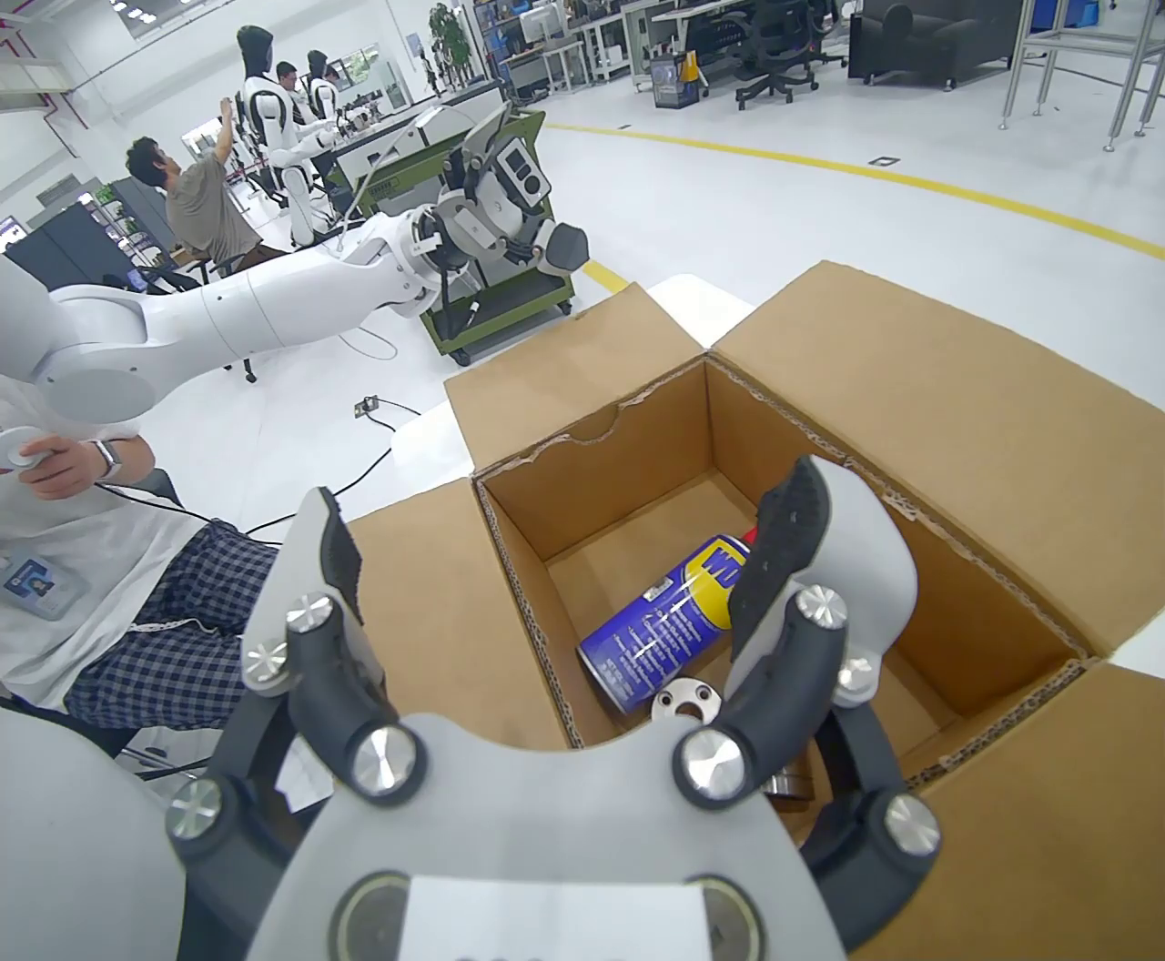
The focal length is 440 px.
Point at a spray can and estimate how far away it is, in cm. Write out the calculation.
Pixel: (669, 623)
Edges: (652, 586), (704, 651)
Size in pixels = √((704 - 652)² + (651 - 586)²) = 83 px
Actual size ≈ 6.3 cm
Depth = focal length · actual size / size in pixels = 440 · 6.3 / 83 = 33.4 cm
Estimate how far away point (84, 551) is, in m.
0.646
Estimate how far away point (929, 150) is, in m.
2.077
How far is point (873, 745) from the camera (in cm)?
6.8
